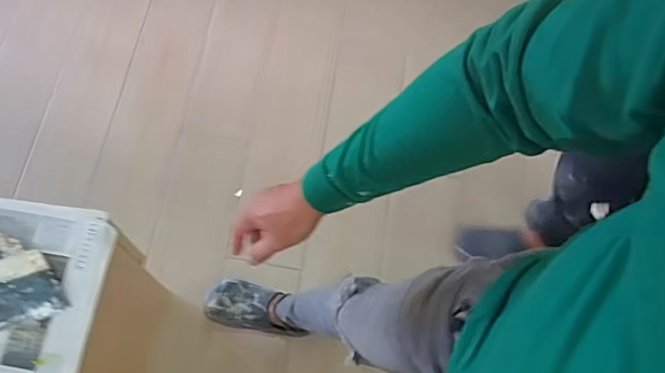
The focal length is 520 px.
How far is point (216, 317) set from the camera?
3.914 ft

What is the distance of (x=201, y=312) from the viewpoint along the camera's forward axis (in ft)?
4.128

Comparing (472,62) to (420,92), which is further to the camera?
(420,92)

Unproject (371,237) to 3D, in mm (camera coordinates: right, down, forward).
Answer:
(101, 140, 1423)

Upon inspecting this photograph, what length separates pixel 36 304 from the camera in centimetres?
73.3

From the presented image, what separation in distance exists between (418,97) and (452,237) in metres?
1.022

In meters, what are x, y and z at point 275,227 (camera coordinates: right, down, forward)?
(-0.068, 0.050, 0.608)

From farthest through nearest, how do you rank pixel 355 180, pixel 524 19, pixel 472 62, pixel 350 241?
pixel 350 241, pixel 355 180, pixel 472 62, pixel 524 19

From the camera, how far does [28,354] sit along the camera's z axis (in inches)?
28.09

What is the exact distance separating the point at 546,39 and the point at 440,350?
0.379 m

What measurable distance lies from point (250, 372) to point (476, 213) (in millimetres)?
711

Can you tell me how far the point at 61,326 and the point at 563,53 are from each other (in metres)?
0.730

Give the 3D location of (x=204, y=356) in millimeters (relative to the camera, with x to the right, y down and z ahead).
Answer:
(-311, 417, 1230)

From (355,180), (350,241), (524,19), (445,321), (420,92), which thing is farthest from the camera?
(350,241)

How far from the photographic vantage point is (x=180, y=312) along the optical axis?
4.071 ft

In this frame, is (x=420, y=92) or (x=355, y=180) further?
(x=355, y=180)

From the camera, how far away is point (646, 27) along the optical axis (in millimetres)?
249

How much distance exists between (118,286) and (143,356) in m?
0.175

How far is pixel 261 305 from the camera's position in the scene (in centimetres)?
121.1

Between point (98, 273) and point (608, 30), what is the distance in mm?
717

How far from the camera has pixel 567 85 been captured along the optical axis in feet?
1.064

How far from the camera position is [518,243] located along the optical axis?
1.426 meters

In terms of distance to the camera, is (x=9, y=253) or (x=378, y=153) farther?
(x=9, y=253)
